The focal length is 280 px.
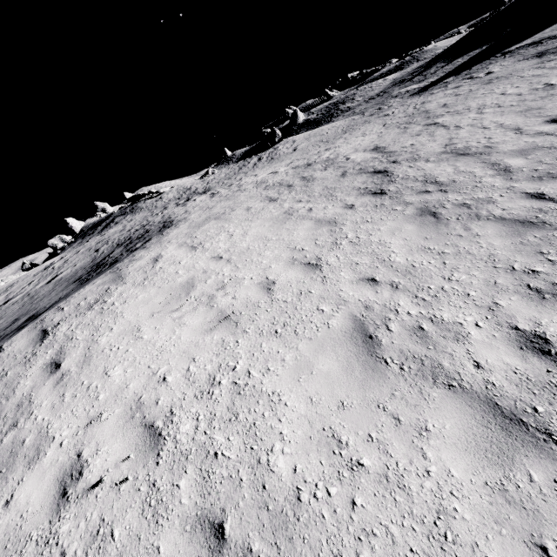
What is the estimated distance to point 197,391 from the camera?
400 centimetres

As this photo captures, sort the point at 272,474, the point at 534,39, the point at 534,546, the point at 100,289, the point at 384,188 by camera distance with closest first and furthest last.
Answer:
the point at 534,546
the point at 272,474
the point at 100,289
the point at 384,188
the point at 534,39

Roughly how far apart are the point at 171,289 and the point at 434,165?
8806 mm

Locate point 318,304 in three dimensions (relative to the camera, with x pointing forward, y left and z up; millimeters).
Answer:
(4957, -720, -457)

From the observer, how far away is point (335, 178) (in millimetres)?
11305

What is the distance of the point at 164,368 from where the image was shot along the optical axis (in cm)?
449

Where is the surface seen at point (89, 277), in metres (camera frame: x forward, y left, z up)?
(10.95, 7.44, 0.05)

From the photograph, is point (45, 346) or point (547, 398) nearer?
point (547, 398)

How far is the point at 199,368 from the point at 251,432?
1.44 meters

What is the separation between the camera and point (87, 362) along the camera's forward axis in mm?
4953

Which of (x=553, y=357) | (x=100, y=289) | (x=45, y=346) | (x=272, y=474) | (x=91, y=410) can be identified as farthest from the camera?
(x=100, y=289)

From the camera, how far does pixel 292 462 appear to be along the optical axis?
297 centimetres

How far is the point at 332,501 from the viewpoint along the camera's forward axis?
263cm

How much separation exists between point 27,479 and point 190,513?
2413 millimetres

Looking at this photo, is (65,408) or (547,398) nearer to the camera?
(547,398)

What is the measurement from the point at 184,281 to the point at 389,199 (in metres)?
6.03

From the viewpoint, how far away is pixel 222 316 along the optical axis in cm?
539

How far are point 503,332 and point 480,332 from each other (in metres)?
0.25

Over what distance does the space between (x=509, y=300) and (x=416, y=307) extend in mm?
1225

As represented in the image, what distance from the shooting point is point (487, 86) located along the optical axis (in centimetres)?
1493

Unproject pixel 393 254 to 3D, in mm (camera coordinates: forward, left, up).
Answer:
(5605, -2321, 482)

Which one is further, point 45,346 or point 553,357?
point 45,346

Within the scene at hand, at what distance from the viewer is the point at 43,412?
4312mm
